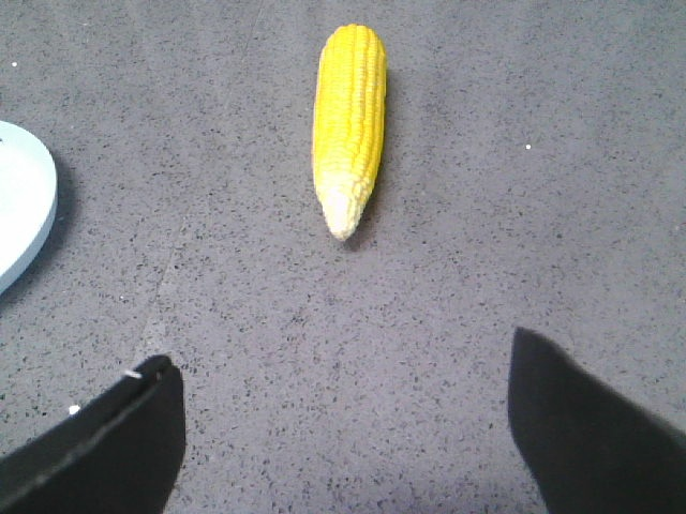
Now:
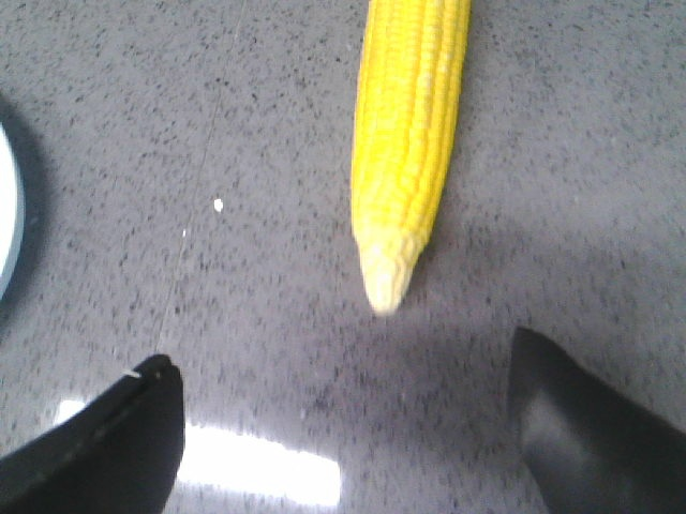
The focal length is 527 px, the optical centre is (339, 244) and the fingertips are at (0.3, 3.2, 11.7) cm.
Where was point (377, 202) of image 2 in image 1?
[332, 160]
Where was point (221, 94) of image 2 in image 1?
[214, 137]
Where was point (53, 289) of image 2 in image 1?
[72, 260]
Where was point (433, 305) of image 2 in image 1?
[382, 248]
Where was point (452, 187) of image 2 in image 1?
[389, 179]
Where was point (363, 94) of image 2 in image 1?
[317, 108]
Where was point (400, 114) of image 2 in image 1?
[343, 111]
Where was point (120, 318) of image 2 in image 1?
[128, 275]
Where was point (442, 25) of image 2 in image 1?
[366, 68]
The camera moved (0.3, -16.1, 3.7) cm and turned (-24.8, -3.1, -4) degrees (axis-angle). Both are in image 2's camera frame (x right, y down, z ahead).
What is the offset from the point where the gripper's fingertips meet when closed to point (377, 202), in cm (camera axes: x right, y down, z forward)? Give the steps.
In image 1: (332, 160)
Lens distortion: small
With the camera's turn undone = (332, 160) rotated by (24.8, 3.1, 4) degrees = (378, -109)
Shift in y = -109 - 202 = -311 px
Pixels from centre = -109 - 244 = -353 px
Depth = (focal length * move down - pixels from centre * move ahead) / shift = (527 * (-16.1) - (-353) * 3.7) / (-311) = (-8484.7 - (-1306.1)) / (-311) = -7178.6 / (-311) = 23.1 cm
Right of the camera = (x - centre x) * depth / focal length = (377 - 339) * 23.1 / 527 = 1.7 cm
Down from the camera = (y - centre y) * depth / focal length = (202 - 244) * 23.1 / 527 = -1.8 cm
Offset = (right, down, depth) - fingertips = (1.7, -1.8, 23.1) - (0.3, 3.2, 11.7) = (1.4, -5.0, 11.4) cm
Would the fingertips close on that exact spot? no
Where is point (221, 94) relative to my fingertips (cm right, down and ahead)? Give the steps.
In image 1: (214, 137)
Lens distortion: small
With the camera's turn undone = (214, 137) rotated by (24.8, 3.1, 4) degrees = (239, -149)
Shift in y = -149 - 94 = -243 px
Pixels from centre = -149 - 244 = -393 px
Depth = (focal length * move down - pixels from centre * move ahead) / shift = (527 * (-16.1) - (-393) * 3.7) / (-243) = (-8484.7 - (-1454.1)) / (-243) = -7030.6 / (-243) = 28.9 cm
Right of the camera = (x - centre x) * depth / focal length = (221 - 339) * 28.9 / 527 = -6.5 cm
Down from the camera = (y - centre y) * depth / focal length = (94 - 244) * 28.9 / 527 = -8.2 cm
Offset = (right, down, depth) - fingertips = (-6.5, -8.2, 28.9) - (0.3, 3.2, 11.7) = (-6.8, -11.4, 17.2) cm
Would the fingertips close on that exact spot? no
